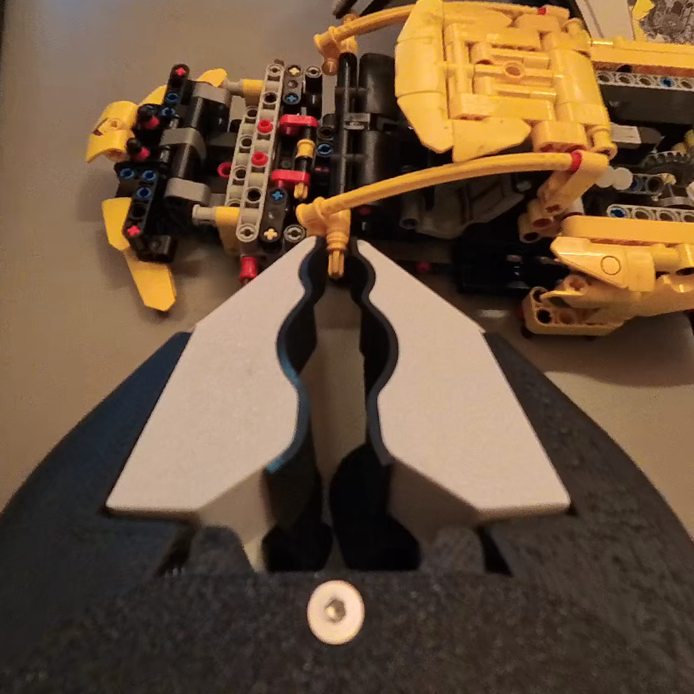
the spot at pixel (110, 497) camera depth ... 68 millimetres
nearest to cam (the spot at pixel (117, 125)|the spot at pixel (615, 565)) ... the spot at pixel (615, 565)
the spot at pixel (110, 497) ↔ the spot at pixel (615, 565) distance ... 67 millimetres
